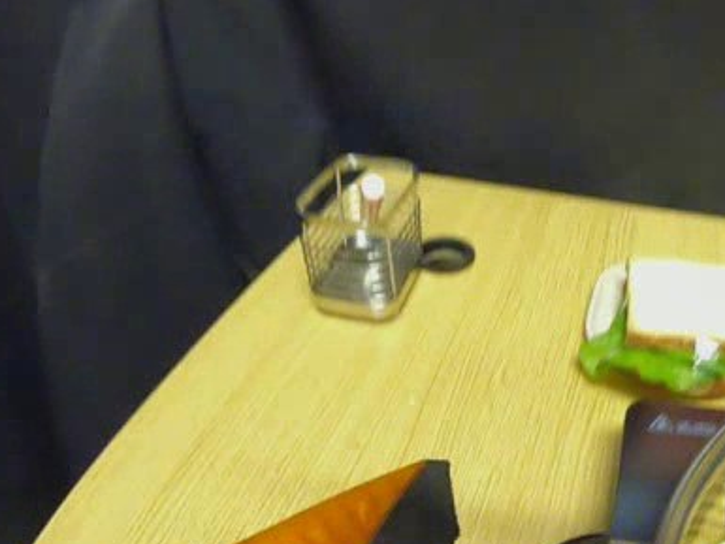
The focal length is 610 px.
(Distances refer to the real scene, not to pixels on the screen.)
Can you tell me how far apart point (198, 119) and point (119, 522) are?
1.942ft

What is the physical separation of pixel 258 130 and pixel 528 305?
0.451 meters

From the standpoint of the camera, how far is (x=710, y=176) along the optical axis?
0.495 metres

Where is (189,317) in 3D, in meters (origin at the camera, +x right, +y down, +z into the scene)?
(-0.240, 0.072, 0.800)

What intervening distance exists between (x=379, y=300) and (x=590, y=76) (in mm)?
300

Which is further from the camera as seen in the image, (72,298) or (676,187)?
(72,298)

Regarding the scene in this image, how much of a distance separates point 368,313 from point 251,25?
42.4cm

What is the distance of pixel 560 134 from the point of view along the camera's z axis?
0.536 metres

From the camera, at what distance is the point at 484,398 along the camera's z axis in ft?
1.136

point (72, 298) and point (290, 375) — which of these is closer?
point (290, 375)

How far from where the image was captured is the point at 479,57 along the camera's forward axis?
51.9cm

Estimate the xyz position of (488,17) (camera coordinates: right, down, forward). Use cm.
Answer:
(10.2, -25.9, 48.9)

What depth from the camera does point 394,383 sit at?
1.199 feet

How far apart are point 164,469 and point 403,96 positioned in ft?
1.455

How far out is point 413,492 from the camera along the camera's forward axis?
0.446 feet

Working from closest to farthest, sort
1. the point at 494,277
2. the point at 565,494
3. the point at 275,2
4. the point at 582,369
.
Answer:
1. the point at 565,494
2. the point at 582,369
3. the point at 494,277
4. the point at 275,2

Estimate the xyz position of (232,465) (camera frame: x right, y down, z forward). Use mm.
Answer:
(-80, 121, 319)

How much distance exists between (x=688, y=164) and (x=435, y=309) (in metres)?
0.302

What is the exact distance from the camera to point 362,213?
415 millimetres

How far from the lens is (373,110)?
1.979ft

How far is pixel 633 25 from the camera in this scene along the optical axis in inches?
17.10

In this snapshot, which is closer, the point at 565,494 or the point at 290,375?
the point at 565,494

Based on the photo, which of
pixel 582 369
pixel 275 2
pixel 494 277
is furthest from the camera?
pixel 275 2
